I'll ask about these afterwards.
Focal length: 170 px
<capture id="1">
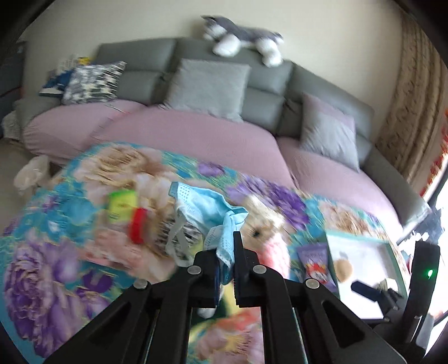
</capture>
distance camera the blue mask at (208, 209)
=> 138 millimeters
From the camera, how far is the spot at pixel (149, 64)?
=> 843 millimeters
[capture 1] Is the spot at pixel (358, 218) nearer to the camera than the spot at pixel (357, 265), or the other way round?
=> The spot at pixel (357, 265)
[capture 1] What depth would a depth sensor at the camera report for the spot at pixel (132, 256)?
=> 180 millimeters
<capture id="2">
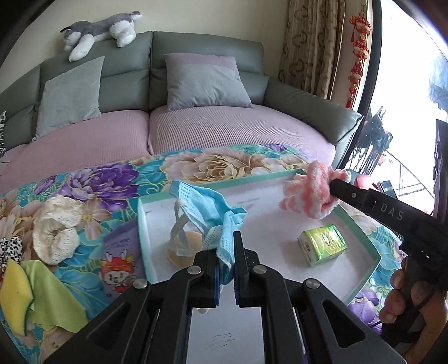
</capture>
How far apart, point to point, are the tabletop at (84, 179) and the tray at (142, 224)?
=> 210 millimeters
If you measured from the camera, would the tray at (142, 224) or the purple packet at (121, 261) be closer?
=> The purple packet
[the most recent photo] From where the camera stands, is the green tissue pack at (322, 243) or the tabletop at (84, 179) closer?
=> The green tissue pack
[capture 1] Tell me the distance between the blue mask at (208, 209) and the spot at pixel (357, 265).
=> 374 millimeters
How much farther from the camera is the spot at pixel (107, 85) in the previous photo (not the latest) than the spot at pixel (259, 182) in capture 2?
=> 442 millimeters
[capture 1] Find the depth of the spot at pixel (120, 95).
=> 837 millimeters
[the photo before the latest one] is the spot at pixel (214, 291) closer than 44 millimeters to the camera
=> No
